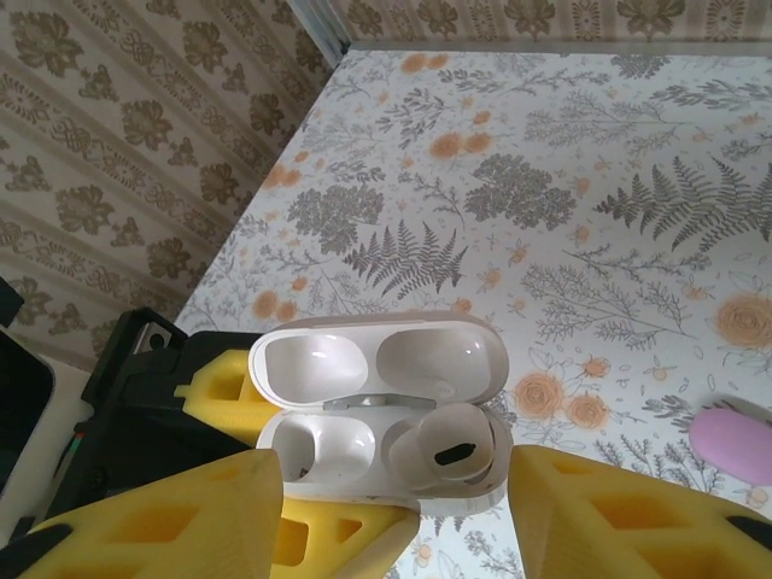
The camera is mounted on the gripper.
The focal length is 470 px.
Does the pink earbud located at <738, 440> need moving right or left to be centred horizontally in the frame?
left
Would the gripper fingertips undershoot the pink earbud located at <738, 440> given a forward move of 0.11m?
yes
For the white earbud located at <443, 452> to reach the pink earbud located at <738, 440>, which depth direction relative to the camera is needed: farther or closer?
farther
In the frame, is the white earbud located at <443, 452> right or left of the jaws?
right
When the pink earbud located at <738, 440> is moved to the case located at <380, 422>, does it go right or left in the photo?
left
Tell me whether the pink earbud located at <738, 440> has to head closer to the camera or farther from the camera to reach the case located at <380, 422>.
closer
